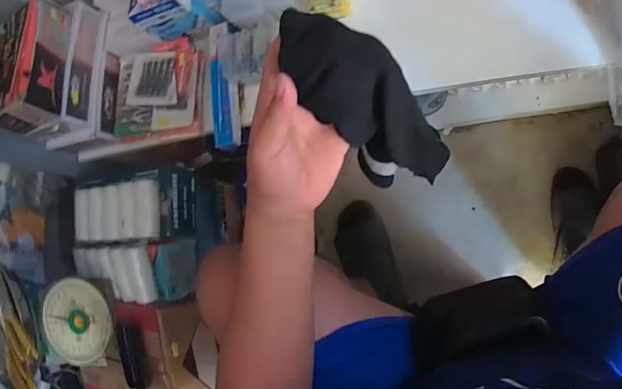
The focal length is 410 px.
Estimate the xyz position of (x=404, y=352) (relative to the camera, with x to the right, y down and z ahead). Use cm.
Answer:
(10.5, 19.5, 46.2)

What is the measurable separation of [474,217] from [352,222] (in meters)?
0.275

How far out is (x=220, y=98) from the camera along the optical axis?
2.025 ft

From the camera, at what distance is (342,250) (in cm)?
88.9

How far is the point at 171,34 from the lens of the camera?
2.134 ft

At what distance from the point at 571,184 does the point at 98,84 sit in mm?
966

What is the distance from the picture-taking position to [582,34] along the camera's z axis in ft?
1.469

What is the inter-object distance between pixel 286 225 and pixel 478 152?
0.641 meters

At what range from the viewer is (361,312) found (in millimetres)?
494

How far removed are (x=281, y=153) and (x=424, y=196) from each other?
0.671 m

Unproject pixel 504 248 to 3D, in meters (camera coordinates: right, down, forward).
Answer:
(0.418, 0.126, 0.814)

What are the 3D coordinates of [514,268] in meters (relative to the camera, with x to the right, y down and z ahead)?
(0.431, 0.171, 0.789)

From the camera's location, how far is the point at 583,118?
0.705 meters

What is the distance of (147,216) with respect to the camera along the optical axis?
0.628 m

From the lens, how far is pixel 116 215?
0.632 metres

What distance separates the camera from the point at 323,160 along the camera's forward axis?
0.348m

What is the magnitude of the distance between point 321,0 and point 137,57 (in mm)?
345
